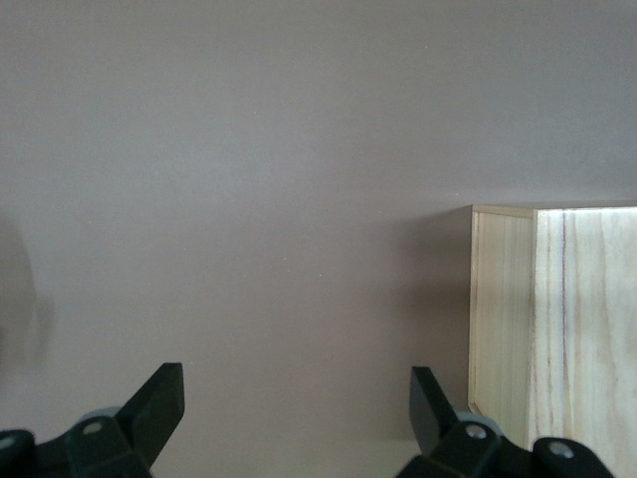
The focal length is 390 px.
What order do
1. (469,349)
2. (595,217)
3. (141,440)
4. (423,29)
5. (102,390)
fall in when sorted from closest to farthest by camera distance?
(141,440), (595,217), (423,29), (469,349), (102,390)

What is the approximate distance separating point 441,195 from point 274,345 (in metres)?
0.380

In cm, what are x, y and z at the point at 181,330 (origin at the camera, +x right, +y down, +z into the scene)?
(-24.8, 15.3, 68.0)

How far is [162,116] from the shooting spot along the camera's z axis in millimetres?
636

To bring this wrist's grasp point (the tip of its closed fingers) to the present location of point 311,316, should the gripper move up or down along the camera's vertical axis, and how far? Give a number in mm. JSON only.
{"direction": "down", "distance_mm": 63}

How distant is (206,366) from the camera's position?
2.249 feet

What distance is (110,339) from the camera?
2.263ft

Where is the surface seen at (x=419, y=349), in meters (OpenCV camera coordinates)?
(0.168, 0.181, 0.660)

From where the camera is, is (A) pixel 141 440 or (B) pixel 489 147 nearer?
(A) pixel 141 440

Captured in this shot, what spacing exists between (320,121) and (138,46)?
32.3 cm

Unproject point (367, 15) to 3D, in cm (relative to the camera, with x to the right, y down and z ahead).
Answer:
(7.2, -35.8, 60.1)

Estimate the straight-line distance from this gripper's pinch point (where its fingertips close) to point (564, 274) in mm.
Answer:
379

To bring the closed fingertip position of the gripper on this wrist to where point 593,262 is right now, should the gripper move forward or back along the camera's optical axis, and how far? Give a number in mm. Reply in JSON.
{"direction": "forward", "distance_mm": 254}

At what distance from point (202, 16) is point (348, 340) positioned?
0.584 meters

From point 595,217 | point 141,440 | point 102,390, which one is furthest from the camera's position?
point 102,390

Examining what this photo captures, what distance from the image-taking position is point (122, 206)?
0.659 m

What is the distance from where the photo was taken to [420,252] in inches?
25.21

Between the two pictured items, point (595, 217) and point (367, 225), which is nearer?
point (595, 217)

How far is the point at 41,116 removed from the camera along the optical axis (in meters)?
0.647

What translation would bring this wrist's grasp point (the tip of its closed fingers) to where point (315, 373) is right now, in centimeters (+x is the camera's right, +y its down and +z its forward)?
(-0.1, 16.7, 51.1)

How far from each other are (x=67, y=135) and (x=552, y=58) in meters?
0.801

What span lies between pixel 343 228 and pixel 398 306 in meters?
0.161

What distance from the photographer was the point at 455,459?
94mm

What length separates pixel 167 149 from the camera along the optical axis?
643mm

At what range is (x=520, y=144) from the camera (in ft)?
2.008

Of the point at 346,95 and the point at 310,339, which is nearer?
the point at 346,95

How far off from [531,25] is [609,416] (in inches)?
21.90
